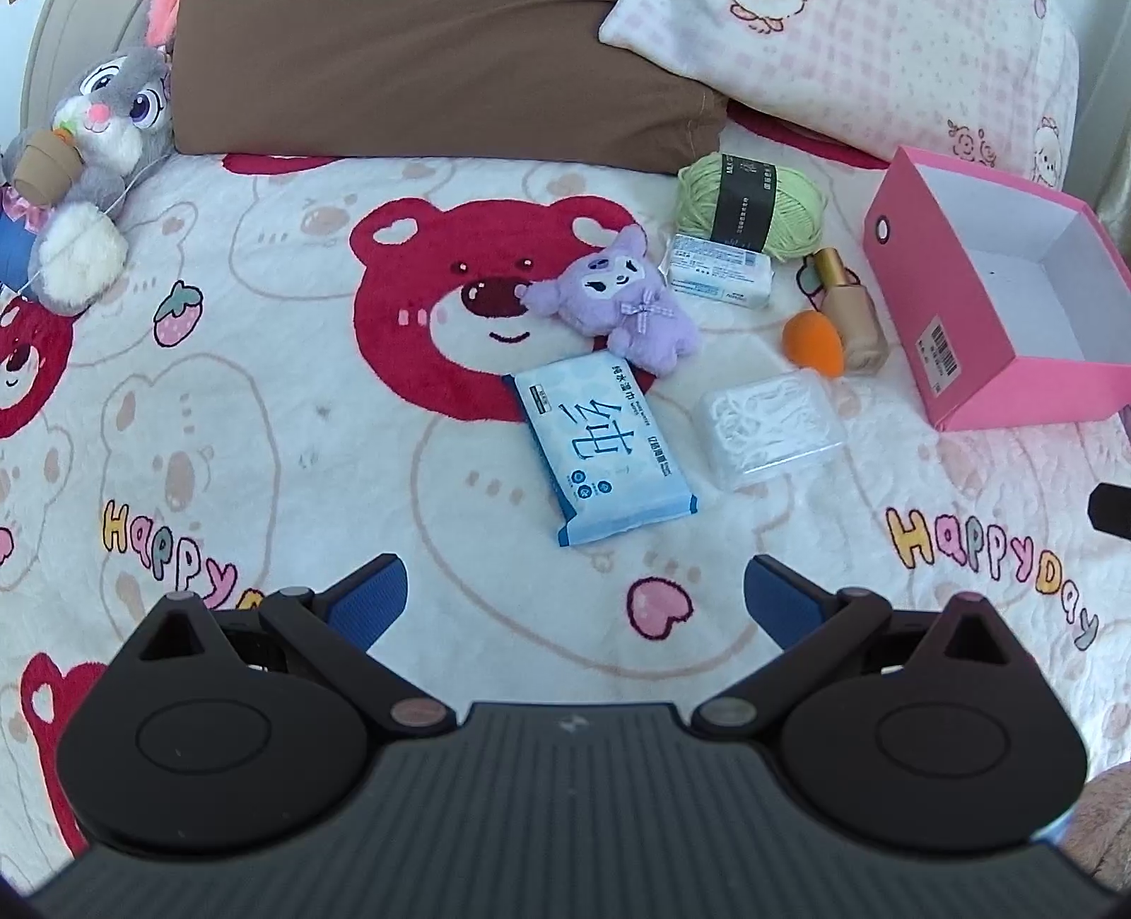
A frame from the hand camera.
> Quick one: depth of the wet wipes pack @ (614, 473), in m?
I'd estimate 0.300 metres.
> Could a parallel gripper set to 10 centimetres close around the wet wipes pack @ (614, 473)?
yes
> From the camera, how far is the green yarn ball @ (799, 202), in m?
Maybe 0.339 metres.
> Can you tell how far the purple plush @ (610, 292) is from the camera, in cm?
The purple plush @ (610, 292) sits about 33.9 centimetres away.
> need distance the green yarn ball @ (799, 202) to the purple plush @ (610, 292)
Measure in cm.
~16.4 centimetres
